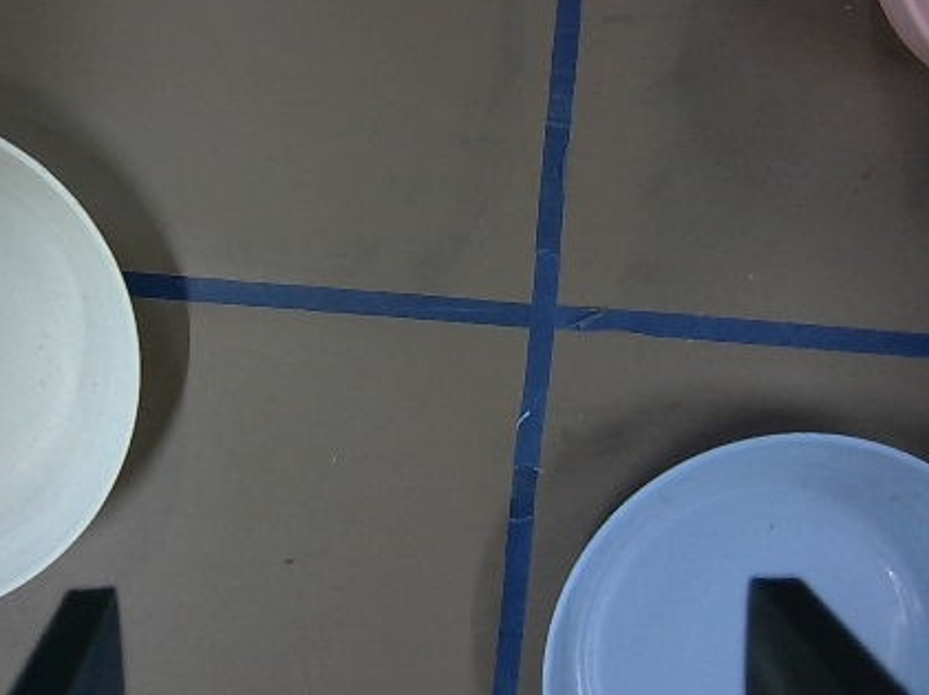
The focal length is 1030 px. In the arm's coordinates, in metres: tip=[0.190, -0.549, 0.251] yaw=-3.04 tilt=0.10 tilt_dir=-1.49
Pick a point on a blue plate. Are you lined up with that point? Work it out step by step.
Blue plate: at (899, 546)
Where the gripper would land: (382, 369)
Offset right in the image ≈ 0.211 m
Offset up in the image ≈ -0.078 m
Image right, in the arm's axes = (cos(yaw), sin(yaw)) = (cos(-3.04), sin(-3.04)) = (-0.995, -0.101)
Image up, in the arm's axes = (-sin(yaw), cos(yaw)) = (0.101, -0.995)
Move = offset right * image right + offset up * image up = 0.211 * (-0.995, -0.101) + (-0.078) * (0.101, -0.995) = (-0.218, 0.056) m
Target = tip + move = (0.190, -0.549) + (-0.218, 0.056) = (-0.028, -0.493) m
Length of the move = sqrt((-0.218)^2 + 0.056^2) = 0.225 m
Lined up (within 0.02 m)? 0.225 >= 0.02, so no
